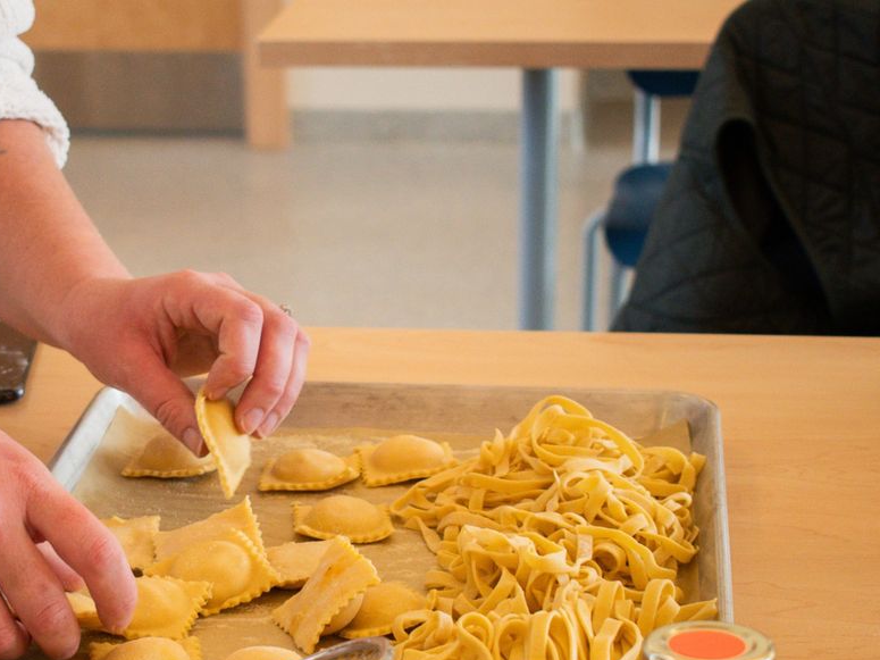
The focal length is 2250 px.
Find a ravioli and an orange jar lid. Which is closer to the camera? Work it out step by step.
Ravioli: pixel (151, 608), depth: about 108.8 cm
Orange jar lid: pixel (709, 656), depth: about 78.4 cm
Depths: 78.4 < 108.8
Answer: orange jar lid
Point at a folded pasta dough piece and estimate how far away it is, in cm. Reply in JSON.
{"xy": [221, 569], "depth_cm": 111.7}
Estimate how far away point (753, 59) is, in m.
1.710
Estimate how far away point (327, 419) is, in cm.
131.8
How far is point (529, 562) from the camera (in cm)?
107.6
